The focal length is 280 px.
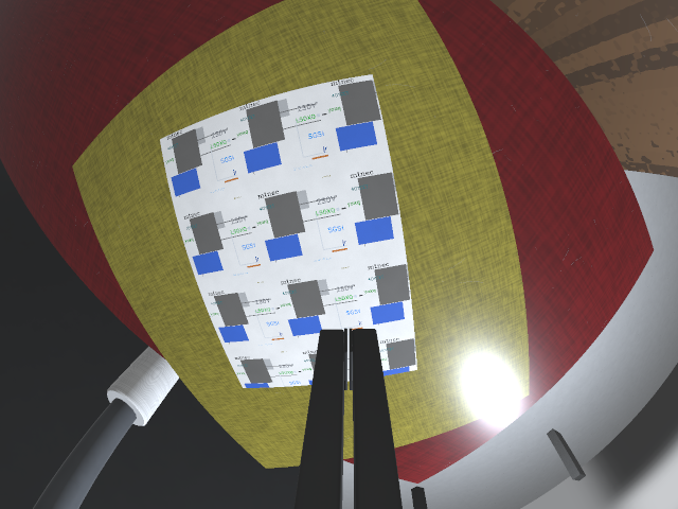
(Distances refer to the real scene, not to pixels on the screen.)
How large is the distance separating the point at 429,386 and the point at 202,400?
0.986 ft

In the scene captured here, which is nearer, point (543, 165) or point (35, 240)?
point (543, 165)

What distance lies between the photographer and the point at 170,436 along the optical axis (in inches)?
16.34

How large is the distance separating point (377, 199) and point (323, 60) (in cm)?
13.1

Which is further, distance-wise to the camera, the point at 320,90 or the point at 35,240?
the point at 35,240

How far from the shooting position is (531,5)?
228mm

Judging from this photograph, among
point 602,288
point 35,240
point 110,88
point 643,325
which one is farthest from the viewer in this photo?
point 643,325

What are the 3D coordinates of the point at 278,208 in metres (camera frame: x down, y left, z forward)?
(-0.040, 0.053, 0.235)

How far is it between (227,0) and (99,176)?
9.45 inches

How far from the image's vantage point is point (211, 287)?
262 millimetres

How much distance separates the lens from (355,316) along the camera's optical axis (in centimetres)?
26.3

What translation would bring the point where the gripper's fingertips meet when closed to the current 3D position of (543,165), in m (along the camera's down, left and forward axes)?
(-0.131, -0.198, 0.086)

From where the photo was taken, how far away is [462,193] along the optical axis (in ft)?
0.74

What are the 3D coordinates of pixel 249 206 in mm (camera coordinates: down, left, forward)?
(-43, 80, 236)

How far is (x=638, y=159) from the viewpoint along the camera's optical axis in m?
0.28

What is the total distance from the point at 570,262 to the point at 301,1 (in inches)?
15.24

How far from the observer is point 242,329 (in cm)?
27.4

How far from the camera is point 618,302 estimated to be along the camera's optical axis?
0.822 feet

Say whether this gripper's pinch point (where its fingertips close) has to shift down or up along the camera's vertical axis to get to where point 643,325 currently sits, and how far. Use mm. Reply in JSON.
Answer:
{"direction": "down", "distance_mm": 523}

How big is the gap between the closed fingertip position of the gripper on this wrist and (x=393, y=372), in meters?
0.19

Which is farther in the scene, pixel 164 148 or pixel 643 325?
pixel 643 325

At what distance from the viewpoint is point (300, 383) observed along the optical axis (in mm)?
293

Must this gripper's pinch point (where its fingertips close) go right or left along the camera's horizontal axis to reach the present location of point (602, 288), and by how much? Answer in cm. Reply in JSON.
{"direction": "right", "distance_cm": 34.3}

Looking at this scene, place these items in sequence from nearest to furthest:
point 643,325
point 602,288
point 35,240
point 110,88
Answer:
point 110,88 → point 602,288 → point 35,240 → point 643,325

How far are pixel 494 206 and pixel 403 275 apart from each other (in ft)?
0.35

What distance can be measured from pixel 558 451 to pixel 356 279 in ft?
8.26

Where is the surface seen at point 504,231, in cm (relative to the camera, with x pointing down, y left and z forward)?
(-2.2, -15.9, 23.2)
